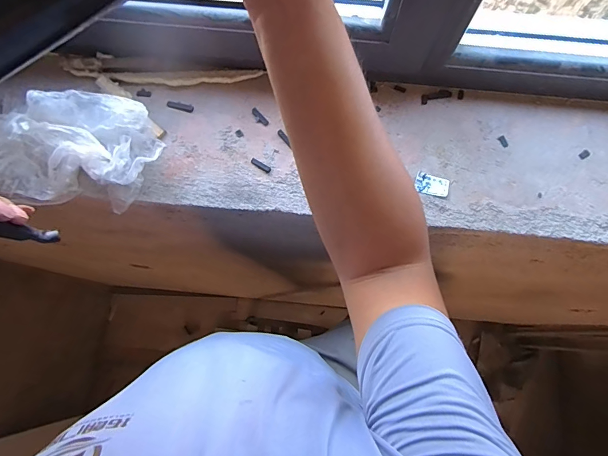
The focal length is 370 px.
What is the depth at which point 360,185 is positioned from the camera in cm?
31.3

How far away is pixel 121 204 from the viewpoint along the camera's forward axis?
547 mm

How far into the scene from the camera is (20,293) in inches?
67.05

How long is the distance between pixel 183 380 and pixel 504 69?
58.1 centimetres

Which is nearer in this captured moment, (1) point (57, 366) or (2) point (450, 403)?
(2) point (450, 403)

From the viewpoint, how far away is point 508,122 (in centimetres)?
57.3

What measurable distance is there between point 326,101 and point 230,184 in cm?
29.6

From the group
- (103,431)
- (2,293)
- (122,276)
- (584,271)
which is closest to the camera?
(103,431)

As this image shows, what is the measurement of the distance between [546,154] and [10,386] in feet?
7.565

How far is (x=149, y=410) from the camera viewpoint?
314mm

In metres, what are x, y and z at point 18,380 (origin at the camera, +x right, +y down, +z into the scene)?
(-1.379, 0.736, 1.794)

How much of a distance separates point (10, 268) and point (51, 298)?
8.98 inches

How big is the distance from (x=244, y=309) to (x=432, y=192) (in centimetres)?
209.5

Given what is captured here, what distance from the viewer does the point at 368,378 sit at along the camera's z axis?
0.283m

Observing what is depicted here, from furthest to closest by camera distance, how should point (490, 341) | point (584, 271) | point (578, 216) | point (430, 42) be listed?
point (490, 341) > point (584, 271) > point (578, 216) > point (430, 42)

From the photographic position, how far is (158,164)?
0.561m

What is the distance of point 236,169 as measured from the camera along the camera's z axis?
1.834 ft

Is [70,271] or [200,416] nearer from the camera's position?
[200,416]

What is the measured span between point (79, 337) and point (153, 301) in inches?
18.68

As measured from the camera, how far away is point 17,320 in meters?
1.735

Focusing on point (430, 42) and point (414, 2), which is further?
point (430, 42)

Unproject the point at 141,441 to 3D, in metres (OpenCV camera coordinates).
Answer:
(-0.119, 0.157, 0.274)

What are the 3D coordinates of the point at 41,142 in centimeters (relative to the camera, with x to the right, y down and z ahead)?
(-35.7, -11.6, 50.6)
